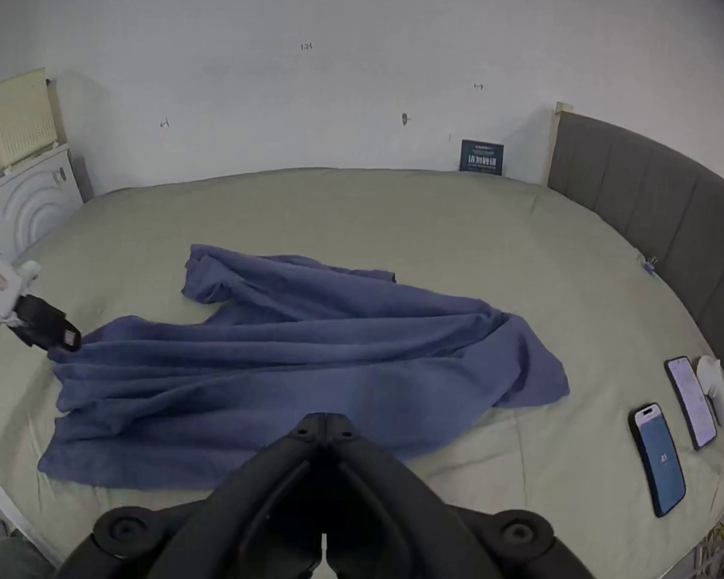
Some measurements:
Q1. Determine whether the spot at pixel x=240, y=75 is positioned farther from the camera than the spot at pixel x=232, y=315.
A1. yes

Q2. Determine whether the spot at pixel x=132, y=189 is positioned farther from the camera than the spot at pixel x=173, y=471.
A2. yes

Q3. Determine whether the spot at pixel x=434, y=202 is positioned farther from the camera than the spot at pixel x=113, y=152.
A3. no

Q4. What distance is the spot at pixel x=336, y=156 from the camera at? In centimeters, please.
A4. 98.2 cm

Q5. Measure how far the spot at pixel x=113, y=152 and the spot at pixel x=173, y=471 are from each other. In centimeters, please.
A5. 151.0 cm

